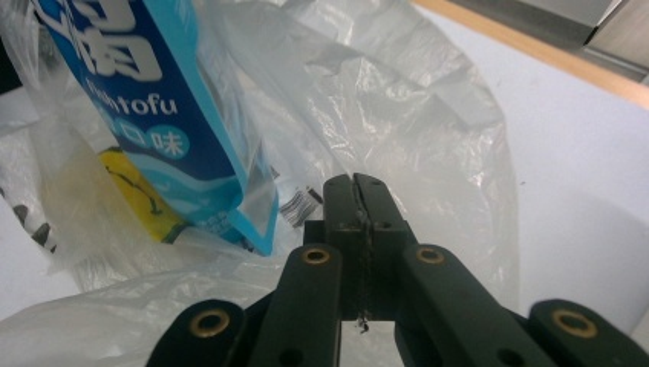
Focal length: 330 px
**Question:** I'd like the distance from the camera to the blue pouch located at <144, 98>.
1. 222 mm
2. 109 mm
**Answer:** 2

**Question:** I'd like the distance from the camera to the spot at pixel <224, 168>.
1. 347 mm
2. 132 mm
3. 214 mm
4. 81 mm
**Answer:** 2

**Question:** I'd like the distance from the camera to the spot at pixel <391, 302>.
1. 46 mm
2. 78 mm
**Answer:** 2

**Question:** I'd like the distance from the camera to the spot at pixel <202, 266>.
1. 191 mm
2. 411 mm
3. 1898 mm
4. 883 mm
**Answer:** 1

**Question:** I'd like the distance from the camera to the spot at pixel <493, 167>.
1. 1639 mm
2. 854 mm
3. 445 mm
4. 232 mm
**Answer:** 4

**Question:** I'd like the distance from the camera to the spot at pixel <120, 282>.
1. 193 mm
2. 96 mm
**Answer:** 1

